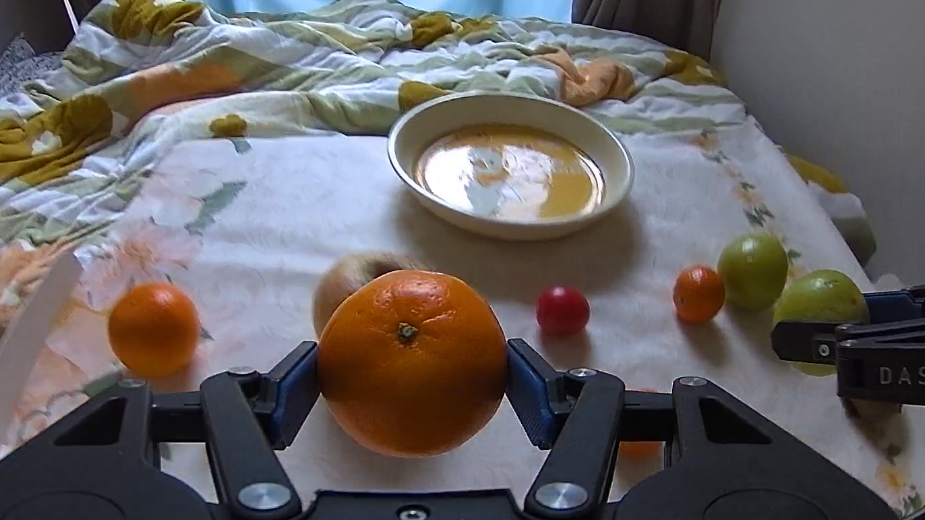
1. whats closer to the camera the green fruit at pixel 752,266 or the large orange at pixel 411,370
large orange
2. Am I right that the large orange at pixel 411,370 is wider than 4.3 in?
Nope.
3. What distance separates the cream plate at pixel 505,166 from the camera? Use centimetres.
41.2
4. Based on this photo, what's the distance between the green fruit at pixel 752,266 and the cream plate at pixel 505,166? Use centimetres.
21.4
